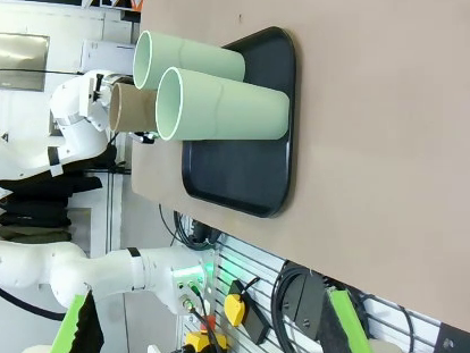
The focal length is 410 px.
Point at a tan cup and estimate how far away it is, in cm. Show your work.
Pixel: (133, 106)
Edge pixels: (132, 85), (132, 131)
Size in pixels = 131 - 85 = 46 px
Physical size ≈ 7.7 cm
Depth = focal length · physical size / size in pixels = 410 · 7.7 / 46 = 68.6 cm
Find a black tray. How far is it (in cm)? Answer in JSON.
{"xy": [241, 175], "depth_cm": 63.3}
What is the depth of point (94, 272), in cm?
93.6
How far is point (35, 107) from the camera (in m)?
3.961
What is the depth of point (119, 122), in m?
0.670
